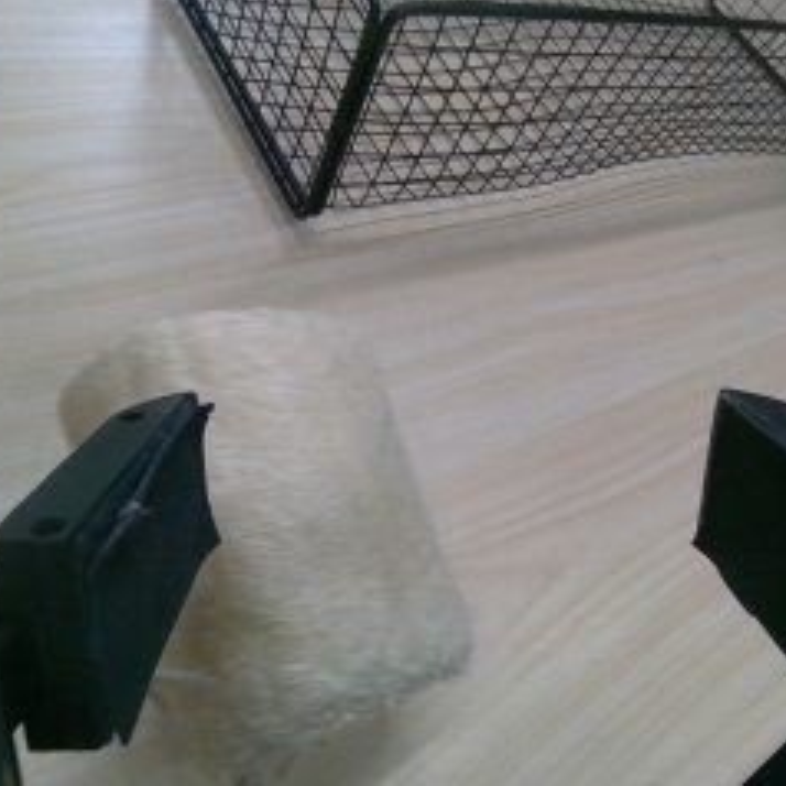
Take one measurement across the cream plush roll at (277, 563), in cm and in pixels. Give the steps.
Physical span ~ 7.6 cm
Opposite edges: (189, 317), (337, 727)
Span in pixels = sqrt((337 - 189)**2 + (727 - 317)**2) = 436 px
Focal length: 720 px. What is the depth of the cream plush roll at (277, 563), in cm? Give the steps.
Depth = focal length * physical span / span in pixels = 720 * 7.6 / 436 = 12.6 cm
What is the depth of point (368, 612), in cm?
11.8
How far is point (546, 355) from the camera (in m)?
0.248
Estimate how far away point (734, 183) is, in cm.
35.5
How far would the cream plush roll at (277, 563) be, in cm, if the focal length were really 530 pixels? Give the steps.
Depth = focal length * physical span / span in pixels = 530 * 7.6 / 436 = 9.2 cm
